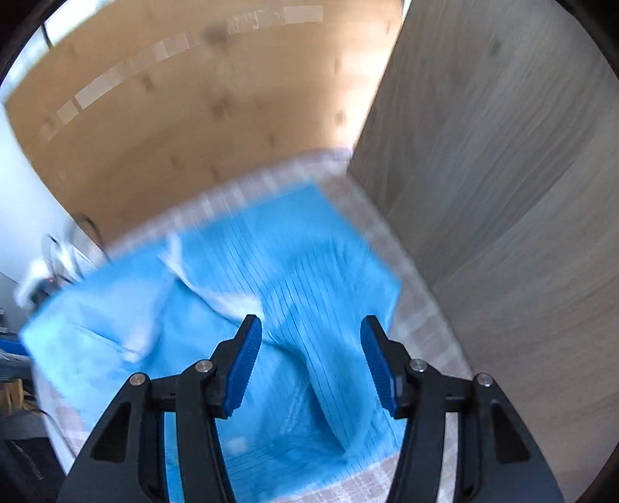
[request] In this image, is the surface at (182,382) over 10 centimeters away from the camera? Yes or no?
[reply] no
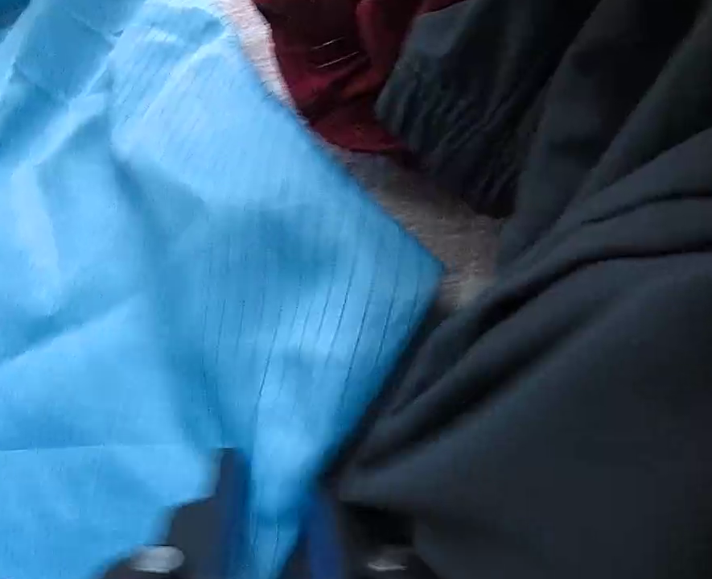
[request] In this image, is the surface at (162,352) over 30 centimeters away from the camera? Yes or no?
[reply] no
